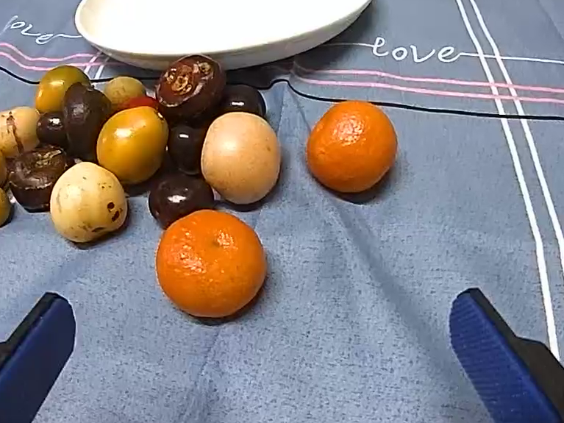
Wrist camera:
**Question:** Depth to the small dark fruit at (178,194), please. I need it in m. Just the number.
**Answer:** 0.211

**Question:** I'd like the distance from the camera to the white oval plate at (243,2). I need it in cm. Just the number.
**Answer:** 38.9

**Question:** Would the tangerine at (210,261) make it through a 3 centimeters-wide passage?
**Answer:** no

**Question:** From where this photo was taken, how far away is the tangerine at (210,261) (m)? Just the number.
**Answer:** 0.169

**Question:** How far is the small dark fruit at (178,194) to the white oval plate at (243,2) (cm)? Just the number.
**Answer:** 24.1

